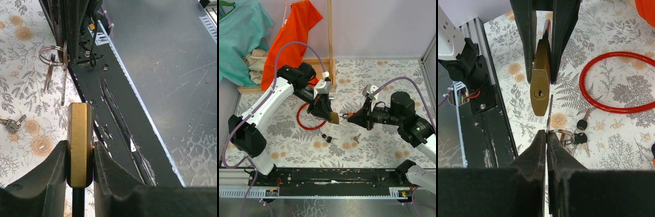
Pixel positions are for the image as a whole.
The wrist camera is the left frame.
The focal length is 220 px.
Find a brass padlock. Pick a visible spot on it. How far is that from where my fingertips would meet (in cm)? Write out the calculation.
Where the fingertips would meet: at (80, 145), depth ≈ 14.9 cm
Brass padlock: at (79, 141), depth ≈ 11.8 cm
Ahead = object depth − fingertip depth = 11.8 − 14.9 = -3.1 cm
Right of the fingertips ≈ 0.0 cm
Down from the fingertips ≈ -0.6 cm
Distance = √(ahead² + right² + down²) = √((-3.1)² + 0.0² + (-0.6)²) = 3.2 cm
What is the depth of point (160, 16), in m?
0.628
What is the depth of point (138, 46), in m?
0.563
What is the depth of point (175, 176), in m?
0.449
